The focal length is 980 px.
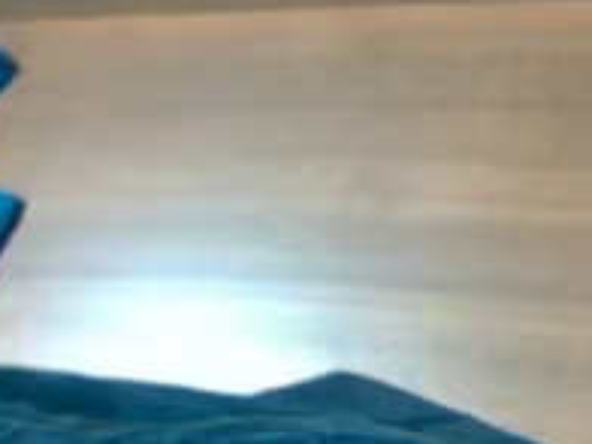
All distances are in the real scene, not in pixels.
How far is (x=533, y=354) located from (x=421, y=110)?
0.654 ft

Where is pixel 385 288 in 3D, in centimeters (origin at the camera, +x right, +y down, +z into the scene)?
(5.7, 4.1, 60.8)

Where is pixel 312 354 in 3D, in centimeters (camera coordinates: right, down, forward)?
(1.3, 8.1, 60.7)

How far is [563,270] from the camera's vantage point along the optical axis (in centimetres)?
56.3

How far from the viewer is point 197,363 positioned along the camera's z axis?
0.641 m

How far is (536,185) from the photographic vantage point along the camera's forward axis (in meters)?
0.597

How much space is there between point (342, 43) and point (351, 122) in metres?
0.075

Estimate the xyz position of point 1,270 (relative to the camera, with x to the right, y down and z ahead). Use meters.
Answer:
(-0.214, 0.035, 0.756)

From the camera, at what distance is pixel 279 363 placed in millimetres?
615

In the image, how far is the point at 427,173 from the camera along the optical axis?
637mm

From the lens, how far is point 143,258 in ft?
2.309

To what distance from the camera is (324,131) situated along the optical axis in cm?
69.3

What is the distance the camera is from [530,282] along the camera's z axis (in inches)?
22.37

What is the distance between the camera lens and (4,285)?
0.747 m
